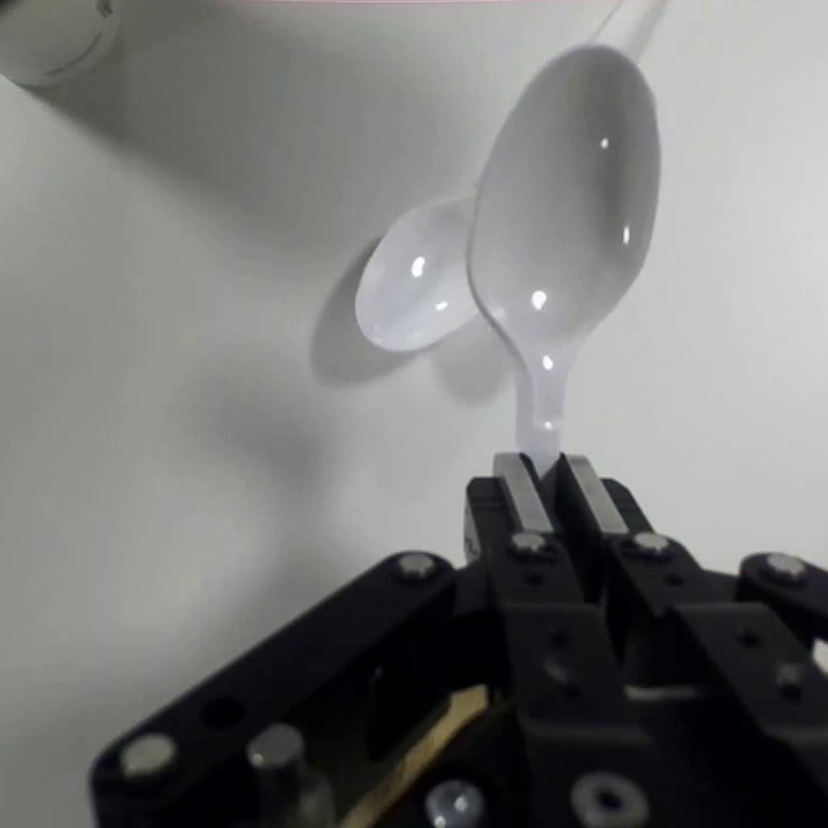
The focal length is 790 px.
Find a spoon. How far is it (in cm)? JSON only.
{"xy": [570, 176], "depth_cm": 16.3}
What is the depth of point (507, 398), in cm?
23.7
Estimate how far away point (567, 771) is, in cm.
7.3
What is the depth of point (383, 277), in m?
0.229
